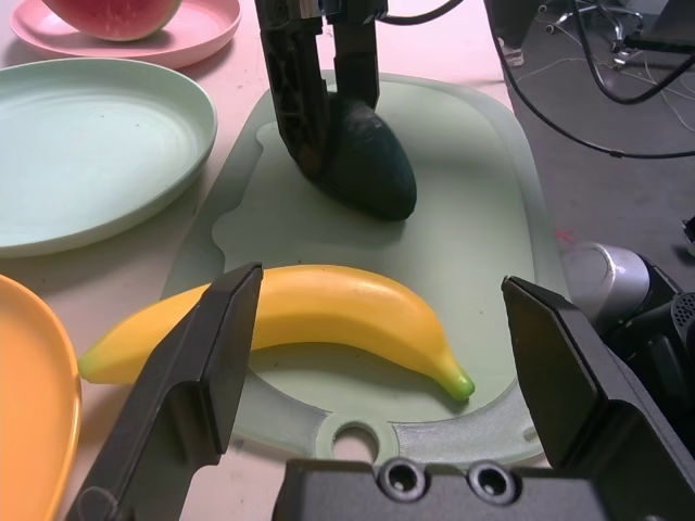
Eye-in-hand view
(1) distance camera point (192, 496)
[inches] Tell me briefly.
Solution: In this image, the depth of point (192, 496) is roughly 6.1in.
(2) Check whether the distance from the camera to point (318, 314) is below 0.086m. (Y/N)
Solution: N
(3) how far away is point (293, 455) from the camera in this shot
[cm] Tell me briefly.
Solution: Along the camera's viewing axis, point (293, 455) is 16.5cm out.
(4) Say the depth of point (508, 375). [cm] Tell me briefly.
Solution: The distance between the lens and point (508, 375) is 19.1cm.
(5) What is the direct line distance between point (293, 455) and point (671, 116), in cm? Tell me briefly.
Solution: As the crow flies, point (293, 455) to point (671, 116) is 244.2cm.
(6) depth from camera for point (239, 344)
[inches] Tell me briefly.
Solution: The camera is separated from point (239, 344) by 4.1in.
